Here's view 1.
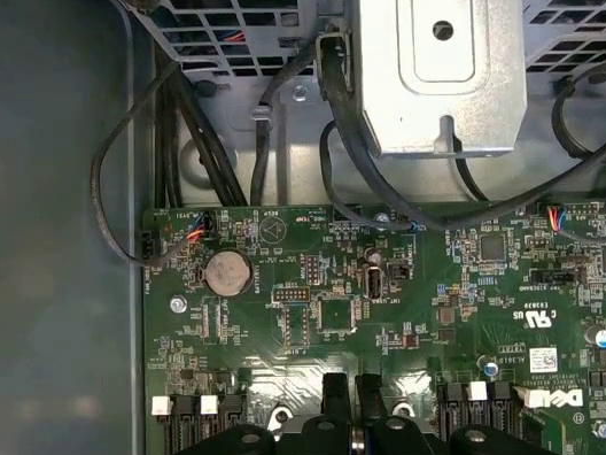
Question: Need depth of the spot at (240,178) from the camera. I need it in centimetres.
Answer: 23

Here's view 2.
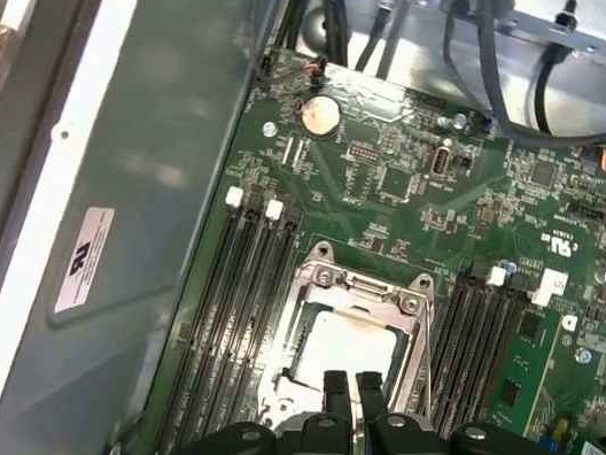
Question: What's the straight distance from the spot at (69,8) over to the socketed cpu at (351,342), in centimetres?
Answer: 19

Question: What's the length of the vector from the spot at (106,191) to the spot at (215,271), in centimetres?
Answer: 11

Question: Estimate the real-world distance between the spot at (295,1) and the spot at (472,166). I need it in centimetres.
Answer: 14

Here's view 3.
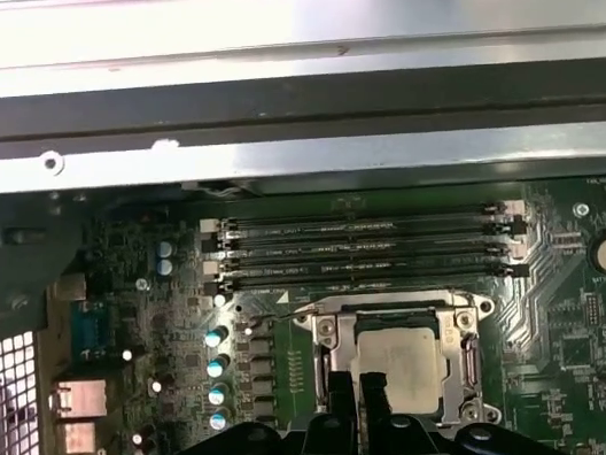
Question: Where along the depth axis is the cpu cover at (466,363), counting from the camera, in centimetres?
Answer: 22

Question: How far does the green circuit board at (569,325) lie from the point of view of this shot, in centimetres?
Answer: 23

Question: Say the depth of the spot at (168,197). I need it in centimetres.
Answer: 23

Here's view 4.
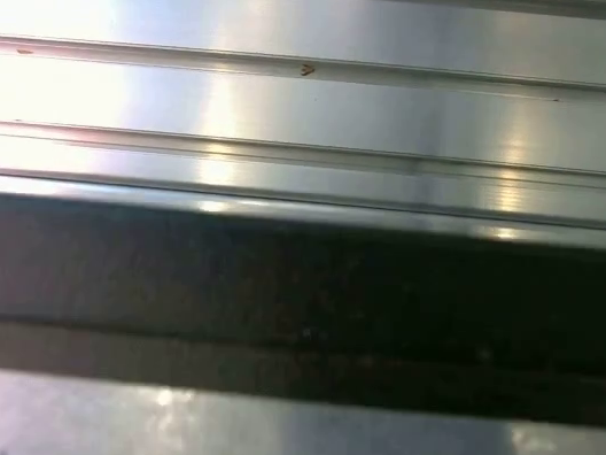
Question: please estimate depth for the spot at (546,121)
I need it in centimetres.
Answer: 20

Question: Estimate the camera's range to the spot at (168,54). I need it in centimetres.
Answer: 21

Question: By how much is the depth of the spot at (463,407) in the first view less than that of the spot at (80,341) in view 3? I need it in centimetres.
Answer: 3

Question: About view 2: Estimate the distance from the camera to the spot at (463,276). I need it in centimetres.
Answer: 23

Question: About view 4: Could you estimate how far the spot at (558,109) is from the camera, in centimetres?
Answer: 20

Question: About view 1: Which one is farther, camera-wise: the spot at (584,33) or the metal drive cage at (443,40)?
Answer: spot at (584,33)

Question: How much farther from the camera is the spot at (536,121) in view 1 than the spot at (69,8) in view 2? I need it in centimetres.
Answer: 13

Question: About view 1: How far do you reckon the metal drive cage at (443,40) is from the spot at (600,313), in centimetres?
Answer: 16

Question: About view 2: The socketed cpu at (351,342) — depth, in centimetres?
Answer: 23

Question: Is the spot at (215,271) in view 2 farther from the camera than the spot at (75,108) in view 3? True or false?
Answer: True.

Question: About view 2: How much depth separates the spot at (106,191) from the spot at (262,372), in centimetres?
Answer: 11

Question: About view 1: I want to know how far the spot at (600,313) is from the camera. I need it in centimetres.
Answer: 21

